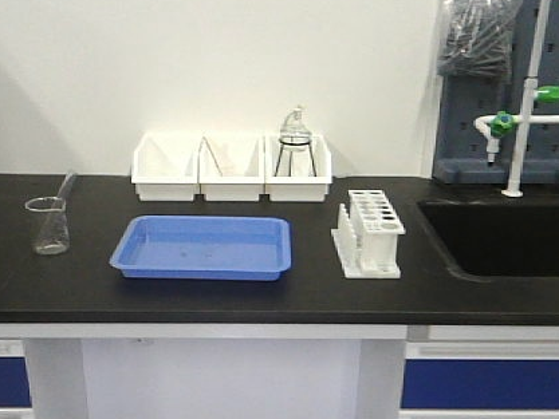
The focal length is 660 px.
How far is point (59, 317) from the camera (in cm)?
112.5
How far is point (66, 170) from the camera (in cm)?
176.8
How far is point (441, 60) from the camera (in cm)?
156.8
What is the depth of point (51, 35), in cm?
164.5
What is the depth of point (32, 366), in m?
1.211
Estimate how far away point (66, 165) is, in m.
1.759
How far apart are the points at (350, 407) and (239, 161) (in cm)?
69.4
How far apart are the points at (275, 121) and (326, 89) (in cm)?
15.4
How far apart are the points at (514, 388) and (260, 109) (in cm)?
91.6
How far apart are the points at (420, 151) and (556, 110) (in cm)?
34.4
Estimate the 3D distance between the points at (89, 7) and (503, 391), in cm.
128.7
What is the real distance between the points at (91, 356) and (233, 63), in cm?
80.3
